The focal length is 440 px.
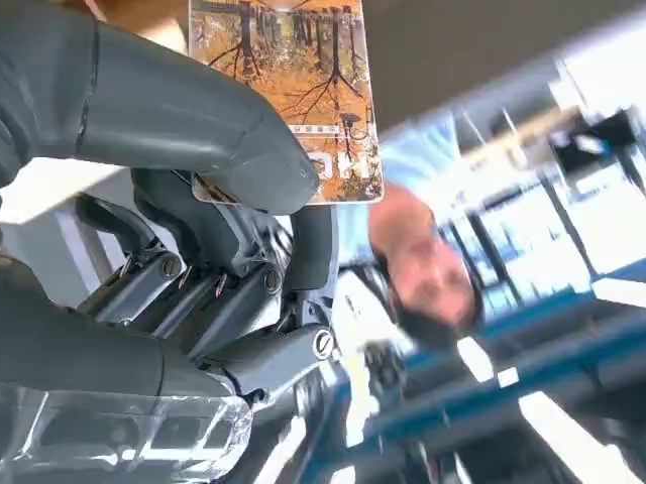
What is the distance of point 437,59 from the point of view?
293 millimetres

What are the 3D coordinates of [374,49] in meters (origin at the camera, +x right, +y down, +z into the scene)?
(0.036, -0.136, 0.311)

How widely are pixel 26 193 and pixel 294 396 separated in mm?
4665

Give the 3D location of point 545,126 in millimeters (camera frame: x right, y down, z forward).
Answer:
(1262, -658, 2543)

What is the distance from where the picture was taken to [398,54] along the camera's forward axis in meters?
0.304

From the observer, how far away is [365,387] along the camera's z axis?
84.66 inches

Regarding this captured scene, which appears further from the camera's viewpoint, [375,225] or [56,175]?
[375,225]

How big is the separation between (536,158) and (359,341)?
1.671 m

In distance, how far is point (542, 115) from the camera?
252.4 centimetres

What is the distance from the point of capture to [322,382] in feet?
16.947

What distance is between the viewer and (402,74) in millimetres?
296

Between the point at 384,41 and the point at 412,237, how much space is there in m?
0.599

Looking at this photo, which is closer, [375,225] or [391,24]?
[391,24]

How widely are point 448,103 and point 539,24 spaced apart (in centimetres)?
7.6

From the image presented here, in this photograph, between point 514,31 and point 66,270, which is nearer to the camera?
point 514,31

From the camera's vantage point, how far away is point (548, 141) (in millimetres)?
2736

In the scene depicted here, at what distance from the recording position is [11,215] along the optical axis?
2.087 ft

